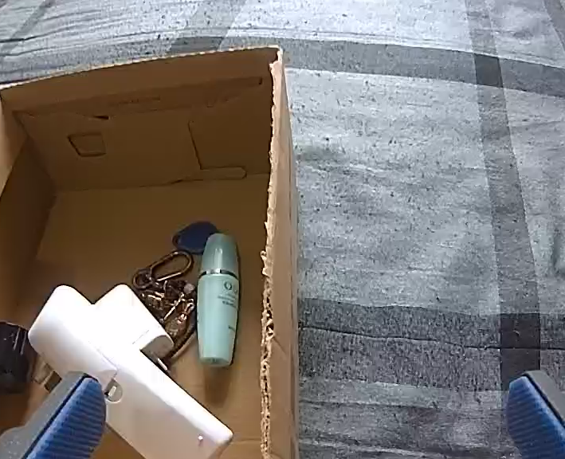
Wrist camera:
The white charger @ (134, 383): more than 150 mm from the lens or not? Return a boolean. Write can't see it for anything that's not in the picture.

true

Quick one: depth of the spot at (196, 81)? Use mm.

310

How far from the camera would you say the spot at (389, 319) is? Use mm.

303

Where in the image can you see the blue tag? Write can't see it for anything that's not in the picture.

(192, 237)

